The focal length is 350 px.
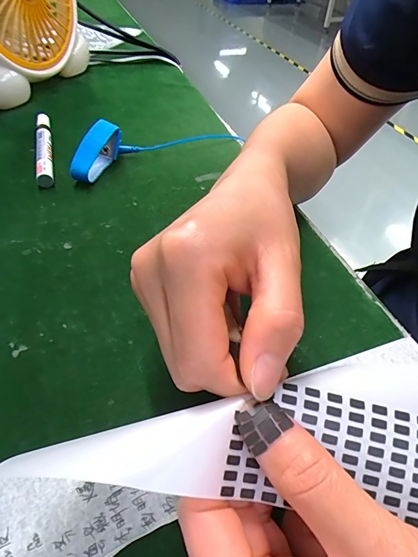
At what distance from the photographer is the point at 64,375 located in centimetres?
21.1

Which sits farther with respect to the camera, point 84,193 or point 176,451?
point 84,193

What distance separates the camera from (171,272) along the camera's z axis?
0.127 metres

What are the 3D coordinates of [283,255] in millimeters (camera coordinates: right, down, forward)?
(30, -9, 146)

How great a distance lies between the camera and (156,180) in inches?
14.03

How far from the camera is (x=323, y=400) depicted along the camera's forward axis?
13.3cm

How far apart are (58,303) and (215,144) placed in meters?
0.266

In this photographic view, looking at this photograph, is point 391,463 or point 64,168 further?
point 64,168

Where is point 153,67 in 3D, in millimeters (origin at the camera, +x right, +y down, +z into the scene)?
(-93, -350, 589)

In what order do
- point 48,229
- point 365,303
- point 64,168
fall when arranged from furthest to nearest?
point 64,168
point 48,229
point 365,303

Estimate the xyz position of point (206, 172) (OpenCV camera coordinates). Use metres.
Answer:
(-0.002, -0.110, 0.368)

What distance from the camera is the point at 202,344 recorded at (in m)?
0.125

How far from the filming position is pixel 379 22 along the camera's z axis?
0.245 metres

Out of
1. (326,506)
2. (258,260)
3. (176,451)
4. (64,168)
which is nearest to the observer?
(326,506)

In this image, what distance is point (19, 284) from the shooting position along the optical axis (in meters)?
0.255

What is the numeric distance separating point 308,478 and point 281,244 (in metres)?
0.086

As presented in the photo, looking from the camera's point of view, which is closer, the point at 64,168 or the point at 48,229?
the point at 48,229

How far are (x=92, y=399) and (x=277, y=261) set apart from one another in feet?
0.440

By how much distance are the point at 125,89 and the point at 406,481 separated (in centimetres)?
55.1

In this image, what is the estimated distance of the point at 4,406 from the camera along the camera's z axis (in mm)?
197

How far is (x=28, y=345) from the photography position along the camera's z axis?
0.223 metres

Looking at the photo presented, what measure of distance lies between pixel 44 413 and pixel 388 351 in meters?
0.210

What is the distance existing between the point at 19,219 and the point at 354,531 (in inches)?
12.47
